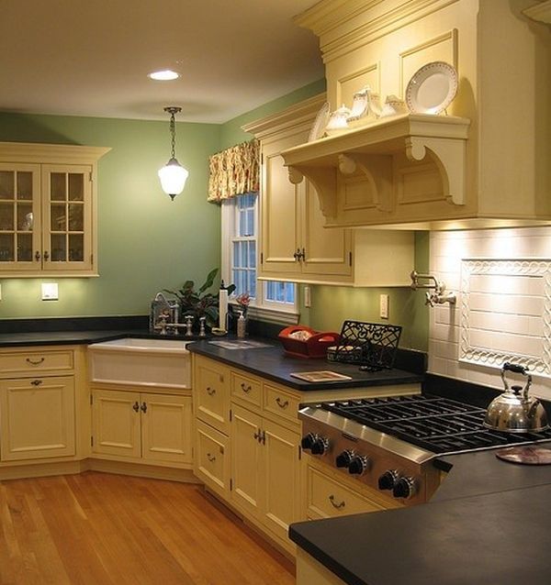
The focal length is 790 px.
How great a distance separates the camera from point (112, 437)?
5.18 metres

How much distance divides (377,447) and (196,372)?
228 centimetres

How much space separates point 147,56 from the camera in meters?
4.08

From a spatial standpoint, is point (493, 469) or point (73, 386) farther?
point (73, 386)

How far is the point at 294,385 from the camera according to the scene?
3.37 meters

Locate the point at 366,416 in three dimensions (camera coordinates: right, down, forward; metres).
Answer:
(0.34, 0.47, 2.98)

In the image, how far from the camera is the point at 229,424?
4.27 meters

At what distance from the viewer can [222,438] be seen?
14.4 feet

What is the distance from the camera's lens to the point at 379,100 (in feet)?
9.84

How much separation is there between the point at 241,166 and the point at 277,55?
1405 millimetres

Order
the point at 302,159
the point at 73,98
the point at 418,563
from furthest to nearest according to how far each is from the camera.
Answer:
the point at 73,98 > the point at 302,159 > the point at 418,563

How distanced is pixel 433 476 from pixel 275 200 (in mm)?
2274

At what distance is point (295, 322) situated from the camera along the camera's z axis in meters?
4.91

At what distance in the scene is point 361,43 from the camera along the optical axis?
3.15m

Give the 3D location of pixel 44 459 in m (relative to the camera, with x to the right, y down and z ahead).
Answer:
(-1.51, 1.10, 5.19)

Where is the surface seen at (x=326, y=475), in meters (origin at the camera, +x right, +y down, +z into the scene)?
(0.20, 0.73, 3.17)

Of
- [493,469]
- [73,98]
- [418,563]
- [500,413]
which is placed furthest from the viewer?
[73,98]

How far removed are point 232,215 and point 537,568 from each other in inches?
188

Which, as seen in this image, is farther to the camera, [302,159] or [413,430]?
[302,159]

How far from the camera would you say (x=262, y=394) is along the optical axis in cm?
379

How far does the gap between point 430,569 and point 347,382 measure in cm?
199

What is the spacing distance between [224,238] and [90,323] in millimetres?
1188

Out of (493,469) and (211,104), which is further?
(211,104)
